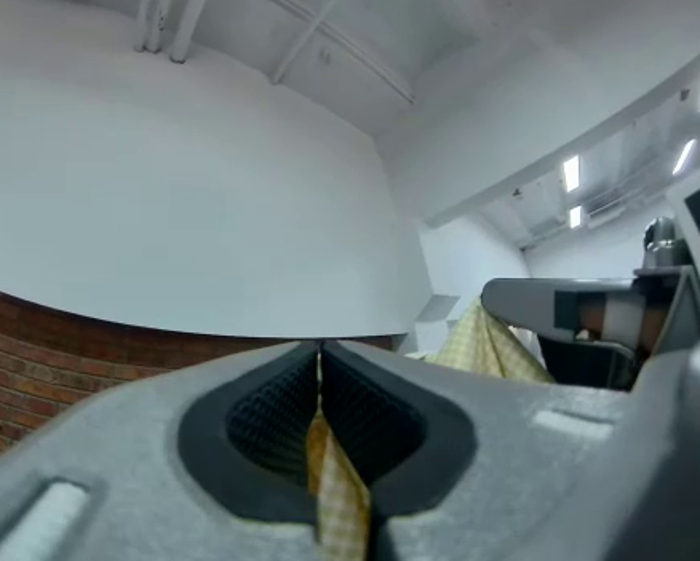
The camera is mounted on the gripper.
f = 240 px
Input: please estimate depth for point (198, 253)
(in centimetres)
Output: I'd estimate 77.8 cm.
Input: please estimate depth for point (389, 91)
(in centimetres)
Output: I'd estimate 153.2 cm.
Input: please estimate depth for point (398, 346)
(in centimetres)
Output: I'd estimate 157.7 cm.
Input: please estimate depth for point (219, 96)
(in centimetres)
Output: I'd estimate 93.9 cm.
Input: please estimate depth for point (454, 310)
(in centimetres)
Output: I'd estimate 212.8 cm.
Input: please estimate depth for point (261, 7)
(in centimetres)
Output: I'd estimate 77.7 cm.
